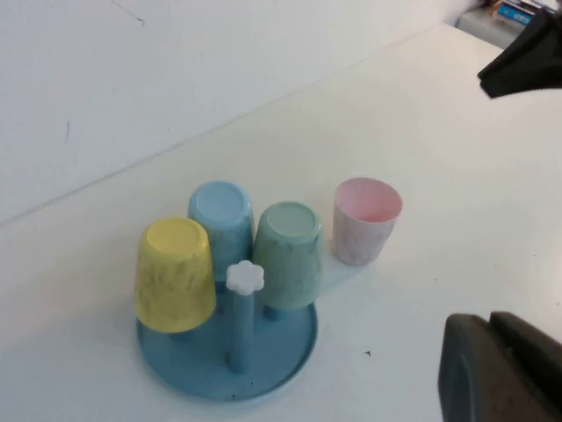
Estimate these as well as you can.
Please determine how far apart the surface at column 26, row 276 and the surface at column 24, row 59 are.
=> 23.1 cm
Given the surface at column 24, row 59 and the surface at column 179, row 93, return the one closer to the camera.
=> the surface at column 24, row 59
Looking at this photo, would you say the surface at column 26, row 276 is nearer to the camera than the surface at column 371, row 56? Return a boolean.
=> true
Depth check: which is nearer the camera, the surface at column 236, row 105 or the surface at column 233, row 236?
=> the surface at column 233, row 236
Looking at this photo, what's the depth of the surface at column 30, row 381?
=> 49.4 cm
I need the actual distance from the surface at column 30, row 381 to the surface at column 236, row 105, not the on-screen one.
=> 46.3 cm
